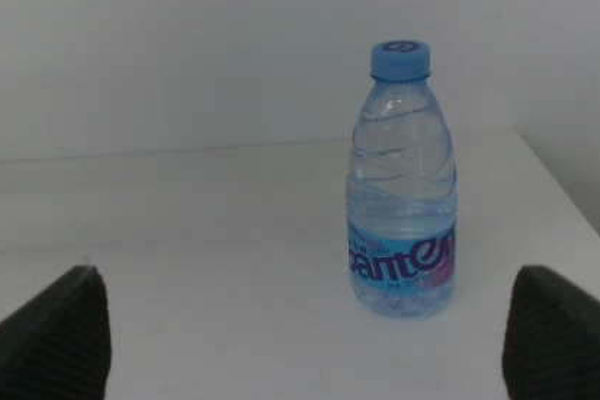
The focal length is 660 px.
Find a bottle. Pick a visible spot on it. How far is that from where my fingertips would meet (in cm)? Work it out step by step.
Where the fingertips would meet: pixel (309, 316), depth: about 11.9 cm
Bottle: pixel (404, 170), depth: about 36.8 cm
Ahead = object depth - fingertip depth = 36.8 - 11.9 = 24.9 cm
Right of the fingertips: about 6.7 cm
Down from the fingertips: about -1.5 cm
Distance = sqrt(ahead^2 + right^2 + down^2) = sqrt(24.9^2 + 6.7^2 + (-1.5)^2) = 25.8 cm
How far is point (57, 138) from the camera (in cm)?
67.0
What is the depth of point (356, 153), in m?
0.386
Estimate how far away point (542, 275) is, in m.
0.110
